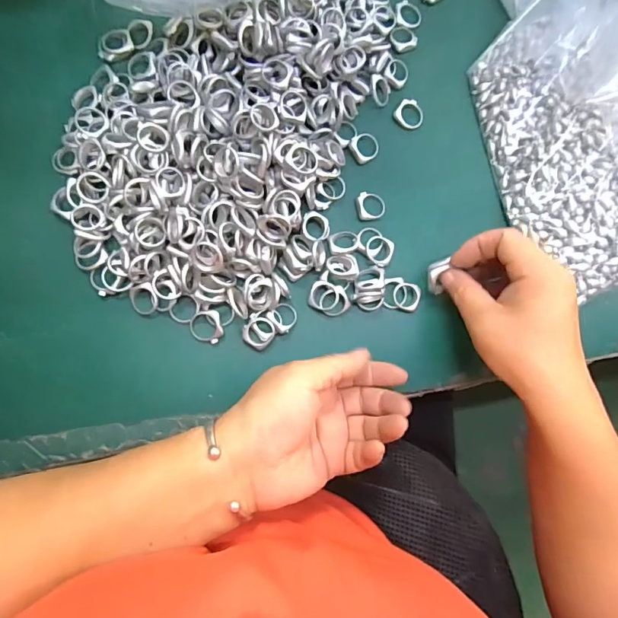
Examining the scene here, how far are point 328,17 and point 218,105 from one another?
0.352ft

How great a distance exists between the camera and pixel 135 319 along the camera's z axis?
31.4cm

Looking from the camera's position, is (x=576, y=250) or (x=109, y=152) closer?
(x=109, y=152)

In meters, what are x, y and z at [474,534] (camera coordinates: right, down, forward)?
(0.135, 0.183, 0.360)

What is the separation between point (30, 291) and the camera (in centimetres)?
31.5

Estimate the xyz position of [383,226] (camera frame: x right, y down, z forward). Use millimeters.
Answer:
(59, -65, 347)

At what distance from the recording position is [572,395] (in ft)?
0.846

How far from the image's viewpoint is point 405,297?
336 millimetres

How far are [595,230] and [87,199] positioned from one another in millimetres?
374

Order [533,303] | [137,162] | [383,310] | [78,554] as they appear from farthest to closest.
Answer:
1. [383,310]
2. [137,162]
3. [533,303]
4. [78,554]

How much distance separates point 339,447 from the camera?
280 mm

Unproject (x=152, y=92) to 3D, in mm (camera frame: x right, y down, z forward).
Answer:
(-114, -157, 322)

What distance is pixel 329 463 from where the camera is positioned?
0.275 meters

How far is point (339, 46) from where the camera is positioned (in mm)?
332

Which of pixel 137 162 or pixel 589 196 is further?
pixel 589 196

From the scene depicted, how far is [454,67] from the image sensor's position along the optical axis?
14.60 inches

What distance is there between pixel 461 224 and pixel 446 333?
0.089 meters

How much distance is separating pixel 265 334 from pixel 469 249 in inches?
6.05

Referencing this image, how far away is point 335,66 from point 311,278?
0.540 ft

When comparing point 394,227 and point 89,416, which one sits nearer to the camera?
point 89,416

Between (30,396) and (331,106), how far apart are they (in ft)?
0.997

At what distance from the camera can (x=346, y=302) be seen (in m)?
0.327

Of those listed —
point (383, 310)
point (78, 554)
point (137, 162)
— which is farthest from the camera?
point (383, 310)
